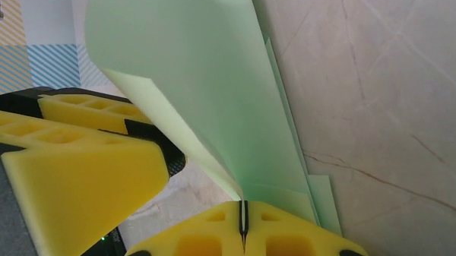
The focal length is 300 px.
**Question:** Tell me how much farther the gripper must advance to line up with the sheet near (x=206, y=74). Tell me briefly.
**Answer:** 30 mm or so.

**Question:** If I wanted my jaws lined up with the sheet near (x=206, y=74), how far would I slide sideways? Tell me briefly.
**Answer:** Probably 13 mm left.

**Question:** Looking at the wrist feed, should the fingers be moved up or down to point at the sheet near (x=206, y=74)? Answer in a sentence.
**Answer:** Go up.

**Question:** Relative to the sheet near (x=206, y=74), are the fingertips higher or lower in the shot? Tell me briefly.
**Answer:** The fingertips are lower in the shot.

